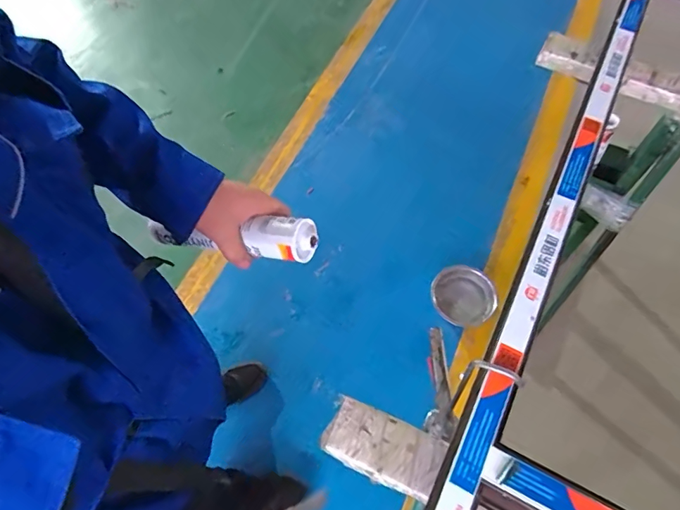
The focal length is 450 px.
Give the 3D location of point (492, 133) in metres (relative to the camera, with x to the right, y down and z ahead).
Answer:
(0.590, -0.470, 1.752)

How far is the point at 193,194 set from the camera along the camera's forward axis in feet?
1.559

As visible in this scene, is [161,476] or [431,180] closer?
[161,476]

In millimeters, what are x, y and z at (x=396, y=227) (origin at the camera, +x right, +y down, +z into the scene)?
(244, -117, 1948)

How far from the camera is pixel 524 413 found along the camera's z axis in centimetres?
135.3

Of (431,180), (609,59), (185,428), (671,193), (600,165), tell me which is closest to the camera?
(185,428)

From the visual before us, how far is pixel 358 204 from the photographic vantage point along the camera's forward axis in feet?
6.545

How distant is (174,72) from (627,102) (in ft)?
6.522

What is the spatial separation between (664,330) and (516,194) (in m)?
0.679

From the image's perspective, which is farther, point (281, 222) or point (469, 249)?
point (469, 249)

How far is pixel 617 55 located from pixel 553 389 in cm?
97.2

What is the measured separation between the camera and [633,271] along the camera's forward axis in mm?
1775

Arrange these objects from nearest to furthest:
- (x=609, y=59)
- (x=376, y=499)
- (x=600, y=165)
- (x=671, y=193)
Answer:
(x=609, y=59), (x=600, y=165), (x=376, y=499), (x=671, y=193)

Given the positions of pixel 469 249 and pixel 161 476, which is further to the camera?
pixel 469 249

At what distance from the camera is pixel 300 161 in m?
1.949

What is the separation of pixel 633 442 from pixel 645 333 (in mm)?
437

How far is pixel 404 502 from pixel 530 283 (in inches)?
36.03

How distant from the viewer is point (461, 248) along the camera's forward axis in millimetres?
1753

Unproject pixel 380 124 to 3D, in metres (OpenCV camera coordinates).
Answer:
(0.183, -0.591, 2.051)

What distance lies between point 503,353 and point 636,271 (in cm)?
159.9

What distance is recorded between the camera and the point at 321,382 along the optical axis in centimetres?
138.0

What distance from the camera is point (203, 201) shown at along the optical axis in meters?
0.477

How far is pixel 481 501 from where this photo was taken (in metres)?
0.484
